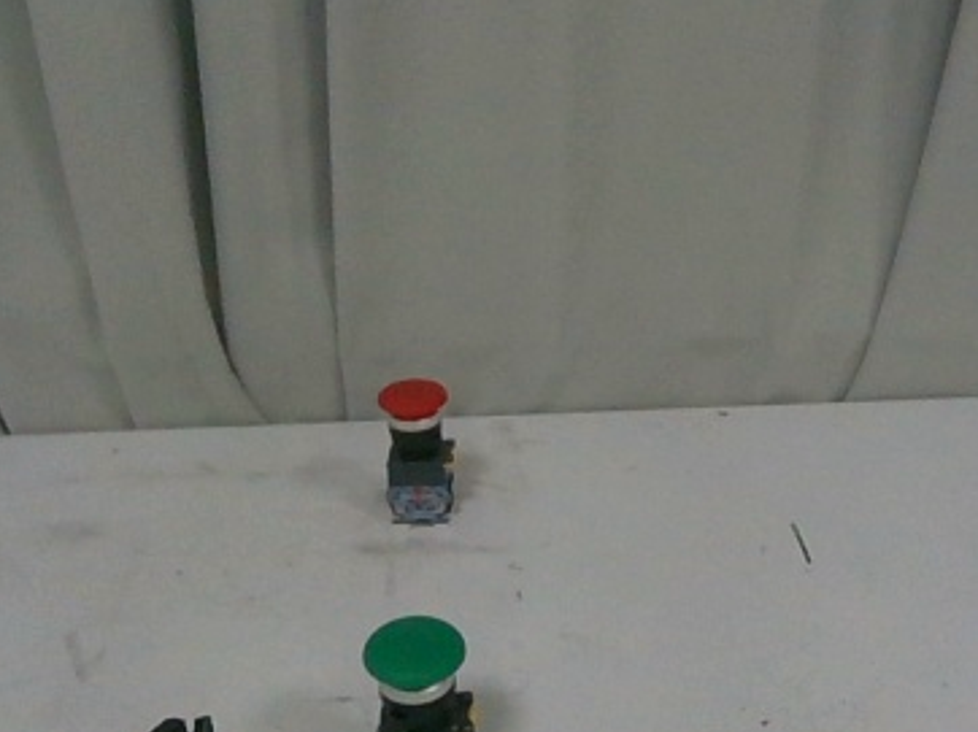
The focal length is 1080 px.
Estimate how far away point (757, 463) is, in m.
0.658
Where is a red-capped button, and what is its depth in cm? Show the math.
Pixel: (409, 401)
Edges: (379, 399), (447, 399)
Apparent span = 447 − 379 = 68 px
True span ≈ 3.7 cm
Depth = focal length × true span ÷ apparent span = 1080 × 3.7 ÷ 68 = 58.8 cm
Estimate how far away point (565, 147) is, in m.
0.601
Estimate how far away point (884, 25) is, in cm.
57.3
